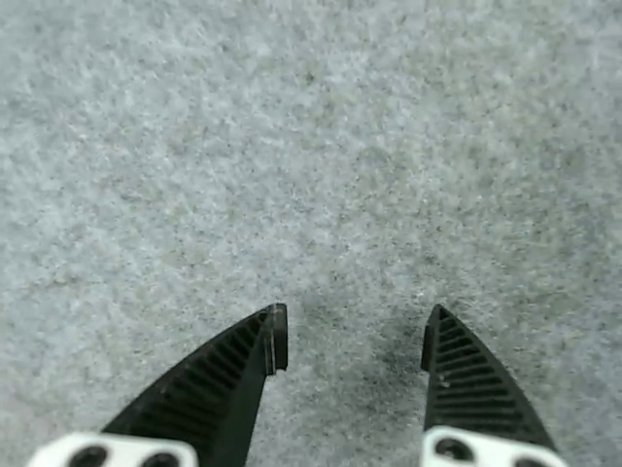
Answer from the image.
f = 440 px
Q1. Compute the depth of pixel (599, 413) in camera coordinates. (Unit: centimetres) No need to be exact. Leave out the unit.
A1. 13

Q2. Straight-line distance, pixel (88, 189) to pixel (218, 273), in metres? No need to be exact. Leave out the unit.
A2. 0.04

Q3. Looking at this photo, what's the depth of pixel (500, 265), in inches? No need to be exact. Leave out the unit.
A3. 5

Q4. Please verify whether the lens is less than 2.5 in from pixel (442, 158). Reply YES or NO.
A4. NO

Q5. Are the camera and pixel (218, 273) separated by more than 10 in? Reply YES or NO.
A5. NO

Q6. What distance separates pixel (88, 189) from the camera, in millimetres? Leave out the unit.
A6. 126

